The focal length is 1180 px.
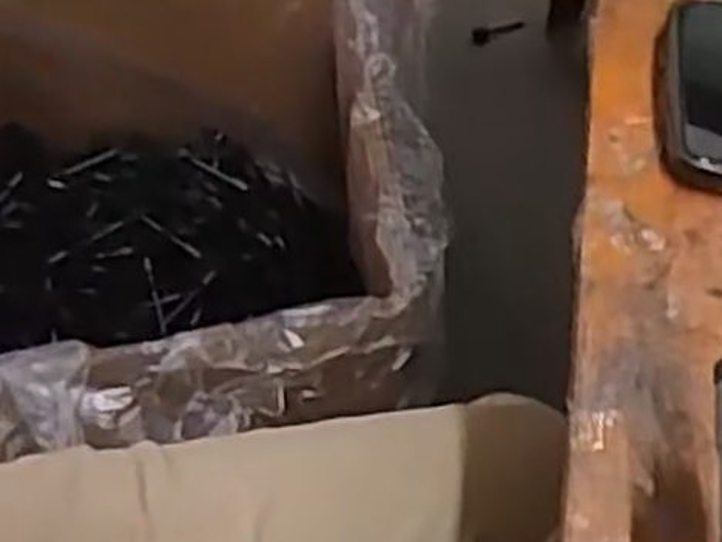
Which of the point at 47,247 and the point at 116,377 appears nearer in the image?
the point at 116,377

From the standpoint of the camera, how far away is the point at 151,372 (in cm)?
67.8

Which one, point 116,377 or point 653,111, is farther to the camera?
point 116,377

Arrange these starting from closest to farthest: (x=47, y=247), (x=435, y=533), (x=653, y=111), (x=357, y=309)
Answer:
(x=653, y=111), (x=435, y=533), (x=357, y=309), (x=47, y=247)

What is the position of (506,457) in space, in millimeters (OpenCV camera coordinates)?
(64, 82, 522)

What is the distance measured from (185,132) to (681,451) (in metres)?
0.66

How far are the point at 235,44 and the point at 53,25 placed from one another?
0.13m

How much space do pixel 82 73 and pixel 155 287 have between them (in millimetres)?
176

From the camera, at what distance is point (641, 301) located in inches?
15.10

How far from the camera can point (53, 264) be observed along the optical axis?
0.91 metres

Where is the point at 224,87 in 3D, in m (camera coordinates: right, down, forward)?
(-0.102, -0.138, 0.889)

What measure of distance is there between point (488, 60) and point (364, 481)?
0.90 meters

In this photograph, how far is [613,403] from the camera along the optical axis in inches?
14.43

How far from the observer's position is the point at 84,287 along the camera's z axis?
92.7 centimetres

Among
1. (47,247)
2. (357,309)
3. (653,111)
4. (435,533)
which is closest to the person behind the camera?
(653,111)

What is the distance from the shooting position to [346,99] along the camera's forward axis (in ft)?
2.54

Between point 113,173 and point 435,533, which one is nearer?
point 435,533

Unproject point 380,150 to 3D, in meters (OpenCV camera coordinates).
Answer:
(0.012, -0.074, 0.726)

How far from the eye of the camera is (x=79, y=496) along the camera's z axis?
19.60 inches

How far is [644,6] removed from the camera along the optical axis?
0.44 meters

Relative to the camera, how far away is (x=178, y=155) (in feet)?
3.18

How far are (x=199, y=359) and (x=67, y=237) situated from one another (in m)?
0.30

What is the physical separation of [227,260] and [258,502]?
48.1 cm
